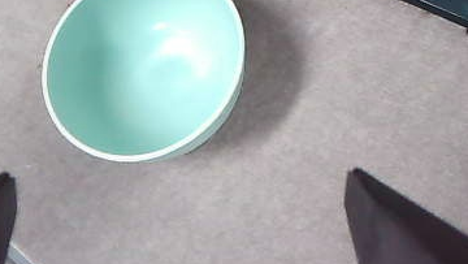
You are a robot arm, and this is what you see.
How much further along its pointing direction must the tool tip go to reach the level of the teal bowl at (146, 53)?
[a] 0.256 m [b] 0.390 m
[a] 0.256 m
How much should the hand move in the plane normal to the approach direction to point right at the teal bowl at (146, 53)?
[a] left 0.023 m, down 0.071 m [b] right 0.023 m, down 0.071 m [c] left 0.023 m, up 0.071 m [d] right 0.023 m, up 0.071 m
[a] left 0.023 m, down 0.071 m
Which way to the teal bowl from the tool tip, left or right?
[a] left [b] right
[a] left
